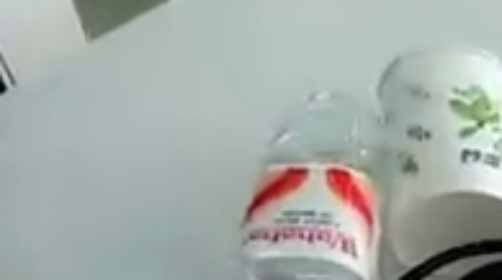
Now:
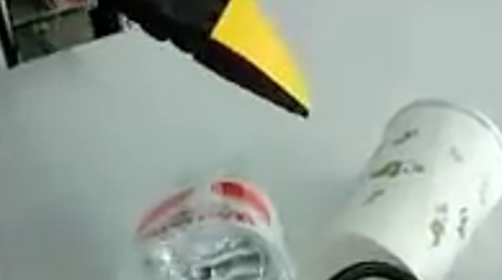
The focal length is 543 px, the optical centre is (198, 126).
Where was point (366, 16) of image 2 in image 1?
[238, 14]
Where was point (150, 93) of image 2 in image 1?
[53, 136]
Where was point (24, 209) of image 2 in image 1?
out of view
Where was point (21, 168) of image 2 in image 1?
out of view
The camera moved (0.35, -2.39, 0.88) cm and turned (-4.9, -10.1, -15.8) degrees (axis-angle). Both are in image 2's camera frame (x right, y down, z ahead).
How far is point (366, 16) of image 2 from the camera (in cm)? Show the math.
In image 1: (238, 14)
Lens distortion: too large to triangulate
Depth: about 51.2 cm
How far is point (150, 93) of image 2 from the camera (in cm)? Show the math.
In image 1: (53, 136)
Lens distortion: small
With the camera's turn undone = (53, 136) rotated by (4.9, 10.1, 15.8) degrees = (159, 64)
Parallax in y = 64 - 93 = -29 px
Pixels from centre = 64 - 126 = -62 px
Depth = (focal length * move down - pixels from centre * move ahead) / parallax = (543 * (-2.39) - (-62) * 0.88) / (-29) = (-1297.77 - (-54.56)) / (-29) = -1243.21 / (-29) = 42.9 cm
